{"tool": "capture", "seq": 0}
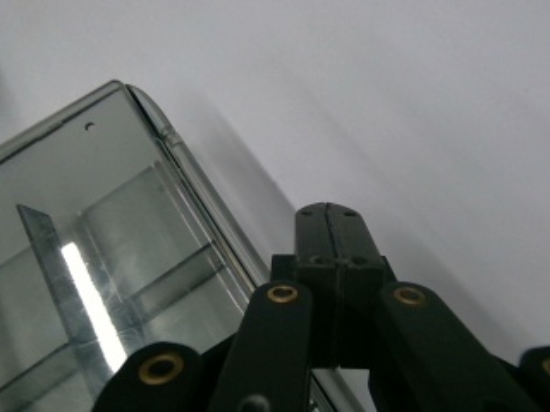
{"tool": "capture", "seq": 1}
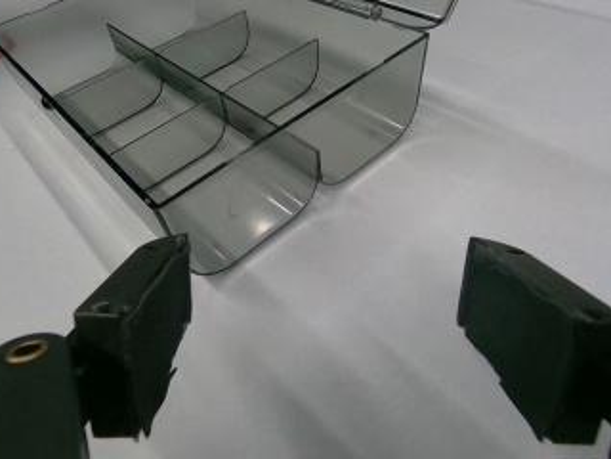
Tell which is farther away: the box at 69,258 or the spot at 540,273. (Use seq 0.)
the box at 69,258
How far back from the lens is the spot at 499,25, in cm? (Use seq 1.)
24.5 cm
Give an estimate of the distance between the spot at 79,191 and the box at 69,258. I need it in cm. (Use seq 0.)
3.1 cm
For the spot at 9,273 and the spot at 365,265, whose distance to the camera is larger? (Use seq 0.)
the spot at 9,273
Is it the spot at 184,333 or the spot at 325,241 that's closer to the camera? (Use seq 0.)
the spot at 325,241
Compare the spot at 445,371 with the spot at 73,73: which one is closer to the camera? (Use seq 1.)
the spot at 445,371
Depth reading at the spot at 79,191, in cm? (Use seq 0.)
17.7 cm
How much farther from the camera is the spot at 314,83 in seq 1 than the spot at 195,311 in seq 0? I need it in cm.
6.6 cm
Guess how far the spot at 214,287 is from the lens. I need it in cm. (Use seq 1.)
14.8 cm
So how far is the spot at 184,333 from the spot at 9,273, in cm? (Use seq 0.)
9.1 cm
